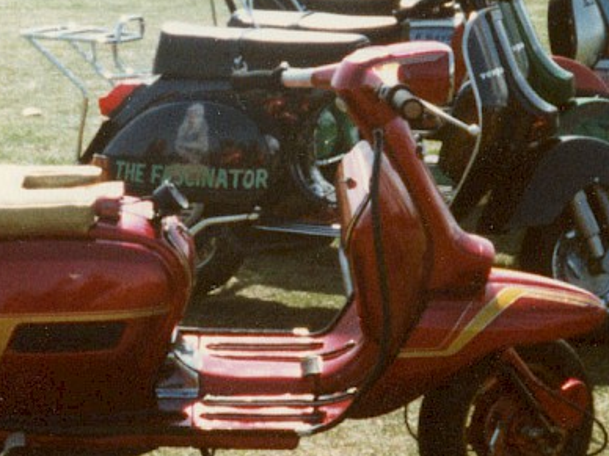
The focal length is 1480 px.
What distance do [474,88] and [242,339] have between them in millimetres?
1516

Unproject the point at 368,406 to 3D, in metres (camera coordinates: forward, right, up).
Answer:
(4.03, 0.17, -0.49)

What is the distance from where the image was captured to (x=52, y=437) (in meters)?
3.89

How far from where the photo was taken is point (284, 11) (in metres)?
8.22

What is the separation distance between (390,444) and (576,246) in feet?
4.39

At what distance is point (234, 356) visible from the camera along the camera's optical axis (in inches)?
169

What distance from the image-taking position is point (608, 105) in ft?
21.2

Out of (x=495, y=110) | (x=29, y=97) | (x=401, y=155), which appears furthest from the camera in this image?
(x=29, y=97)

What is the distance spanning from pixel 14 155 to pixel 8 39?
4257 mm

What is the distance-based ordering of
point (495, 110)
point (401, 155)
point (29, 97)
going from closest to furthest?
point (401, 155) → point (495, 110) → point (29, 97)

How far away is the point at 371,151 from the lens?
13.5 feet

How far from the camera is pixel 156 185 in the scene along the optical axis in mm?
5719

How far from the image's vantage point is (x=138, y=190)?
5732 mm

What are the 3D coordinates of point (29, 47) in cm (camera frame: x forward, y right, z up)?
(1211, -226, 148)

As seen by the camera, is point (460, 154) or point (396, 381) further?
point (460, 154)

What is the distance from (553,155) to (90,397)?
222cm

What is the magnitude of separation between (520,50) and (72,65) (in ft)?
19.7

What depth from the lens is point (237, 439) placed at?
3.92 m

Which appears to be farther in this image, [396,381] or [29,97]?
[29,97]

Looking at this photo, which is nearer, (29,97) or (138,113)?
(138,113)

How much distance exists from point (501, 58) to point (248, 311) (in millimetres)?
1502

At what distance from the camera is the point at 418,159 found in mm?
3889

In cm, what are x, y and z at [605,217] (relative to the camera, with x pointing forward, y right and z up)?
(562, 113, 4)
